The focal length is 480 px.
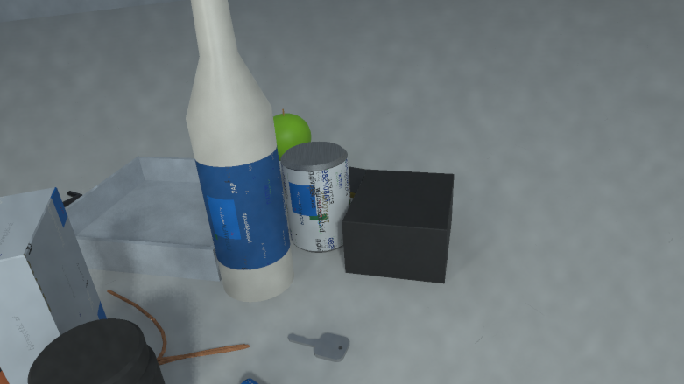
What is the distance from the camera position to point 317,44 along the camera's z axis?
1629mm

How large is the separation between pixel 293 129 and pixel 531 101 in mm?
511

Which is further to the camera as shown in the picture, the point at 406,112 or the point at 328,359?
the point at 406,112

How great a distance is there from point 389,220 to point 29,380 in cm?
32.2

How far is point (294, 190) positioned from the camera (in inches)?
20.44

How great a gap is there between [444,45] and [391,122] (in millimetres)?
688

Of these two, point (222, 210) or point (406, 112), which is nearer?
point (222, 210)

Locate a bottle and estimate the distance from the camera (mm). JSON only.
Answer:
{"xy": [236, 154], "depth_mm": 410}

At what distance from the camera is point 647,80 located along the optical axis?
104.8 centimetres

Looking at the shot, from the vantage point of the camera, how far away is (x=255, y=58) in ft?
4.91

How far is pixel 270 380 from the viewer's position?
0.40m

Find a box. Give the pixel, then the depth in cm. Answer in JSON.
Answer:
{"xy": [399, 226], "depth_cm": 47.3}

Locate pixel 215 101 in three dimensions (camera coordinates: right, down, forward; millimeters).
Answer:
(-104, -74, 396)

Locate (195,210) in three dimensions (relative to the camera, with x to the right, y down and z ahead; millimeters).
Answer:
(-199, 25, 654)

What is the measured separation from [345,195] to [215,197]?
15.5 cm

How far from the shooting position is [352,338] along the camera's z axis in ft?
1.42

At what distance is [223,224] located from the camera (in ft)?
1.46

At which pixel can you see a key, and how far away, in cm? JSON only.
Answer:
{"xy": [325, 345], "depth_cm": 42.2}

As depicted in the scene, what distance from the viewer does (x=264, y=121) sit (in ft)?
1.37

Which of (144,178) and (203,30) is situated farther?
(144,178)
